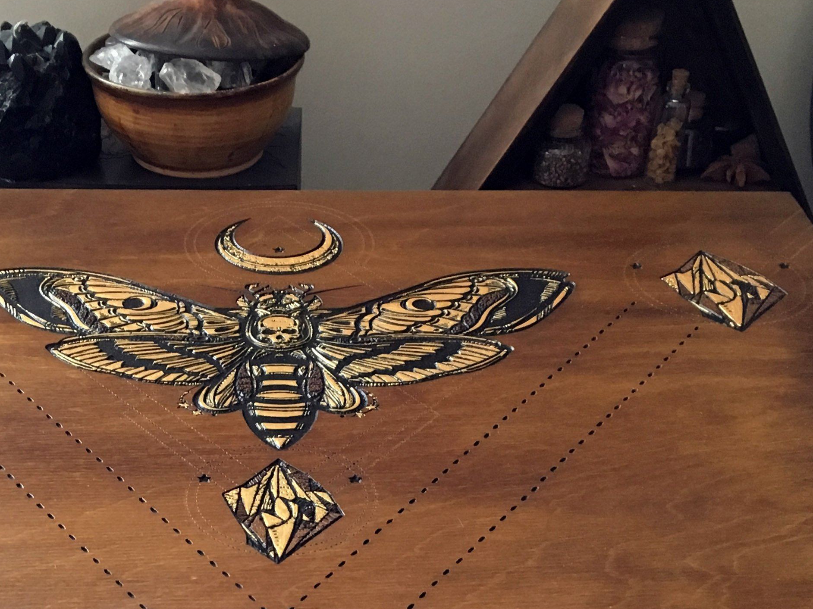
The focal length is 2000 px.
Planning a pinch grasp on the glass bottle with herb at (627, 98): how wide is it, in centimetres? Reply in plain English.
The physical width of the glass bottle with herb at (627, 98) comes out to 3.6 centimetres.
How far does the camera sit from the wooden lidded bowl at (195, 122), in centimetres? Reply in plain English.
The camera is separated from the wooden lidded bowl at (195, 122) by 99.5 centimetres.
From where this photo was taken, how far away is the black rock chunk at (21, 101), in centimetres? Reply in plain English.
The black rock chunk at (21, 101) has a depth from the camera of 99.1 centimetres.
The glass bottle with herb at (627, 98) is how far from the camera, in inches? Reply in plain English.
The range from the camera to the glass bottle with herb at (627, 98) is 40.2 inches.
